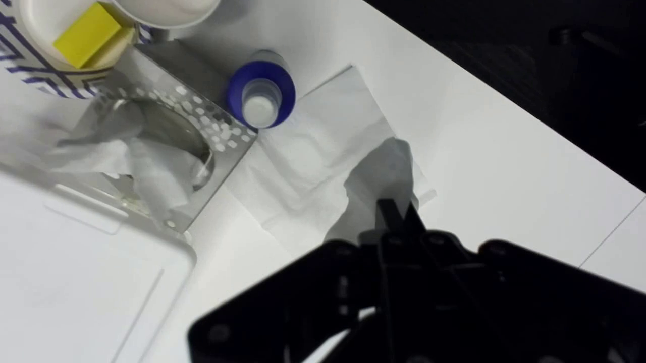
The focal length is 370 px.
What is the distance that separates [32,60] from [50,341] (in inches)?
10.78

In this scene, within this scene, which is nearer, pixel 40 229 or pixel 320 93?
pixel 40 229

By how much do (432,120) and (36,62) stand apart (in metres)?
0.422

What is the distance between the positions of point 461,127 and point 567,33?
103.1 cm

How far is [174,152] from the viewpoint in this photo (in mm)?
286

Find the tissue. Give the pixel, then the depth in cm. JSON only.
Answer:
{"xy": [385, 169], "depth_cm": 17.6}

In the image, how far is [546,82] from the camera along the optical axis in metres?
1.275

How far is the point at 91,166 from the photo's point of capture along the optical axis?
290 millimetres

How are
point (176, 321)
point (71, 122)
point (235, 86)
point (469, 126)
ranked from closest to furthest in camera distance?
point (235, 86), point (71, 122), point (469, 126), point (176, 321)

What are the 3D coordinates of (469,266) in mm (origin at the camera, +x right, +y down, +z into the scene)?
(40, 24, 104)

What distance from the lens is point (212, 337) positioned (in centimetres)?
8.4

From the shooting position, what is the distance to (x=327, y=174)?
0.444 metres

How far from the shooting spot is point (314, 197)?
0.453 metres

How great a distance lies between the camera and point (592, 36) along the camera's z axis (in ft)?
3.744

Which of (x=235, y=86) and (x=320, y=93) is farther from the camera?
(x=320, y=93)

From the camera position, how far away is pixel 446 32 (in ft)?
3.874

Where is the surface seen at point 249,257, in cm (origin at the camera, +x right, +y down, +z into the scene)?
(-9.9, 9.7, 48.4)

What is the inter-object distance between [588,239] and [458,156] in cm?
26.8
